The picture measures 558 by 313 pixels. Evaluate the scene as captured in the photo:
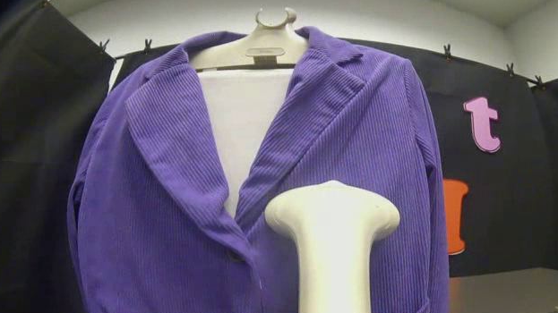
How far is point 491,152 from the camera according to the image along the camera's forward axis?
0.958 metres

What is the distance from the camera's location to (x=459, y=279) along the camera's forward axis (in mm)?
479

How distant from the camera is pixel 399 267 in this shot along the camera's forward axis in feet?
0.775

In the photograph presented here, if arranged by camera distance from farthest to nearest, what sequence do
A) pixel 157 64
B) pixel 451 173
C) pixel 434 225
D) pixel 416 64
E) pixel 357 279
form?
pixel 416 64 > pixel 451 173 > pixel 157 64 > pixel 434 225 > pixel 357 279

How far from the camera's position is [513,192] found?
2.950 feet

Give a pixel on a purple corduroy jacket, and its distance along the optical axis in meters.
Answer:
(179, 255), 0.240 meters

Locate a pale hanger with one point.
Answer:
(261, 45)

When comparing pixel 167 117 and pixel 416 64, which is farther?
pixel 416 64

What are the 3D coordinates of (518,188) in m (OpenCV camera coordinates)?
(0.957, 0.082, 0.903)

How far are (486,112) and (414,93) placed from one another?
0.982m

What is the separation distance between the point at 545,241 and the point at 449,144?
67.1cm

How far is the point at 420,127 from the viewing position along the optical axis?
0.311m

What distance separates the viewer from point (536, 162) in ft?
3.053

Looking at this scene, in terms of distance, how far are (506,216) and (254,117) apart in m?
1.097

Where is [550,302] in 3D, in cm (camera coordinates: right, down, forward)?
(42.3, 23.3, 25.2)

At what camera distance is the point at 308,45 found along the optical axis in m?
0.376

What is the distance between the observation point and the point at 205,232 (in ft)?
0.738

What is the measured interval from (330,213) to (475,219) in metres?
1.021

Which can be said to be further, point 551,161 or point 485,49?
point 485,49
